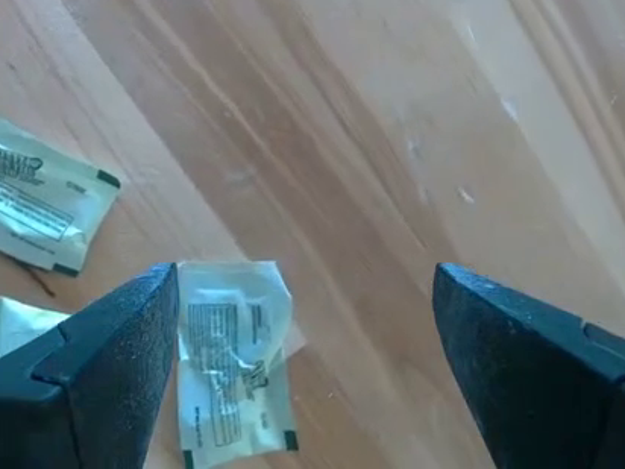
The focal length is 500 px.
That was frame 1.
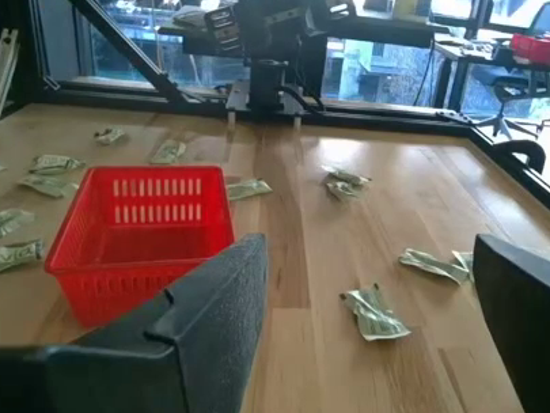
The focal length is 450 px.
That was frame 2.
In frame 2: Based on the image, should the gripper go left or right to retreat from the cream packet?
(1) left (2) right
(1) left
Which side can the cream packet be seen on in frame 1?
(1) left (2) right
(1) left
